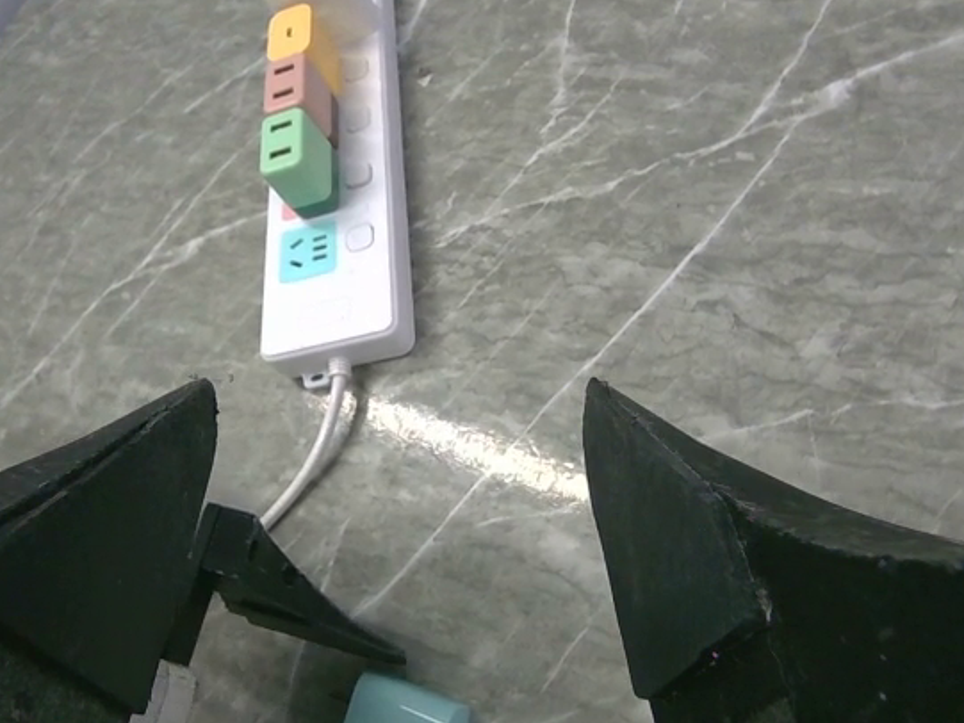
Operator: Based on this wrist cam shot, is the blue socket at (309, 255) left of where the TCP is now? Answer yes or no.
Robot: Yes.
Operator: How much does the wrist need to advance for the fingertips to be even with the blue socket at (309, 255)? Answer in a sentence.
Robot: Only counting the approach direction, the blue socket at (309, 255) is forward of the fingertip plane by 18.8 cm.
